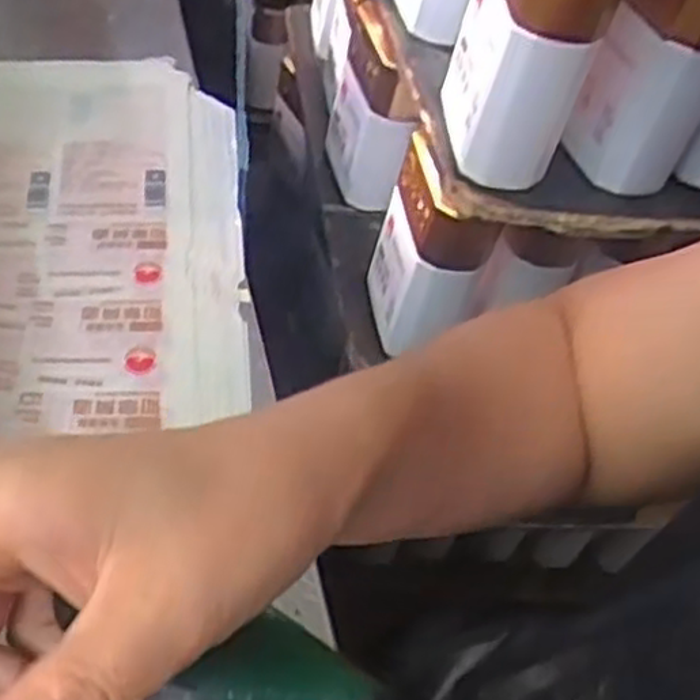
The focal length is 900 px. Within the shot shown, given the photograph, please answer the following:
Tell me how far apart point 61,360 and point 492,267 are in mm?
342

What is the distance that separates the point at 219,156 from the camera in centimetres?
61.5

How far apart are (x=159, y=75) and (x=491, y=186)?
0.270 m

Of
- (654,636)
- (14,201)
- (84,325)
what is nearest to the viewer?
(654,636)

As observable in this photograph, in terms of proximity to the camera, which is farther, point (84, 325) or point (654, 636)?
point (84, 325)

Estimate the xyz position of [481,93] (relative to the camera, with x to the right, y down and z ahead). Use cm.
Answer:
(7.1, -14.2, 54.3)

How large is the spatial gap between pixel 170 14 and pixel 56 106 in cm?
15.4

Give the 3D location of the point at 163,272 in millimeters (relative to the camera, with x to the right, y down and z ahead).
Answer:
(-110, -45, 528)

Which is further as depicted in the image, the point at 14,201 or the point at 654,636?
the point at 14,201

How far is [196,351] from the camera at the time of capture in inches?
19.25

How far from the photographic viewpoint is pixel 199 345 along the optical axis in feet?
1.613

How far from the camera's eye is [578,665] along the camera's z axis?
0.265 meters

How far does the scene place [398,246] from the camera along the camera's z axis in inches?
27.84

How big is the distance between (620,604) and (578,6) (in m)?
0.331

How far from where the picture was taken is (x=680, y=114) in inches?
21.70

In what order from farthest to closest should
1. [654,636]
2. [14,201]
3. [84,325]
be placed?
[14,201]
[84,325]
[654,636]

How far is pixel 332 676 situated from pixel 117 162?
46.5 centimetres

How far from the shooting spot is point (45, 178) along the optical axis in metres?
0.582

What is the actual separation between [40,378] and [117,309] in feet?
0.208

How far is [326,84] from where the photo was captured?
3.365 ft

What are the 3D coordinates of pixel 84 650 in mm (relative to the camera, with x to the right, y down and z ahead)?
(-53, 60, 170)

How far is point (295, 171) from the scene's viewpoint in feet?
3.805
